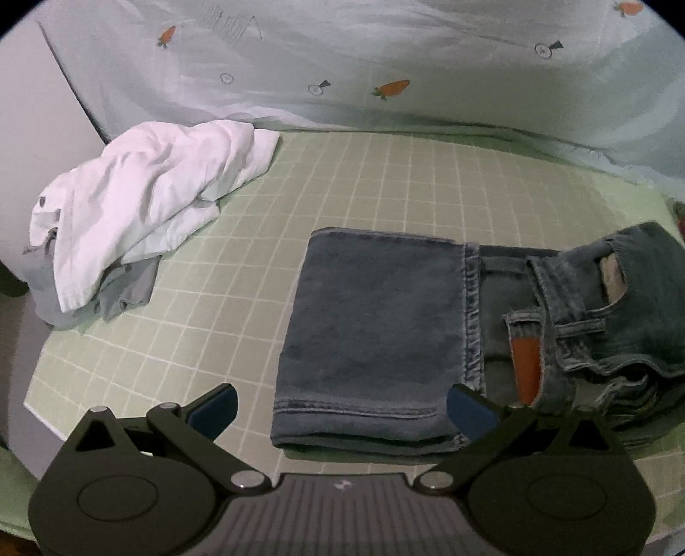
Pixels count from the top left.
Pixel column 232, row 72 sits 448mm from the camera.
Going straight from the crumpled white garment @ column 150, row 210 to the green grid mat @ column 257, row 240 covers 162mm.
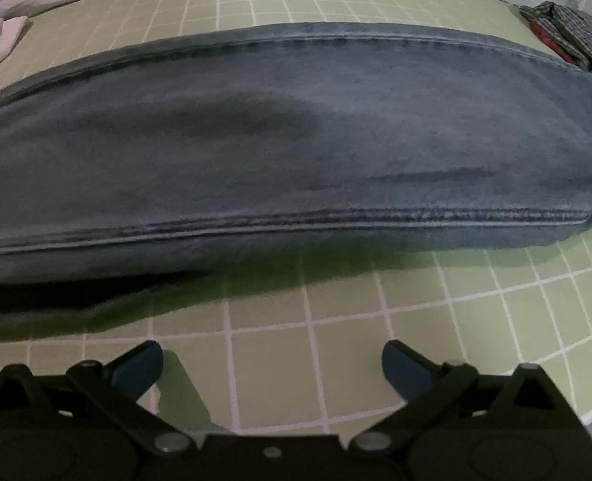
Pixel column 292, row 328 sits 157mm from the camera.
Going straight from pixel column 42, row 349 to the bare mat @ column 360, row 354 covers 169mm.
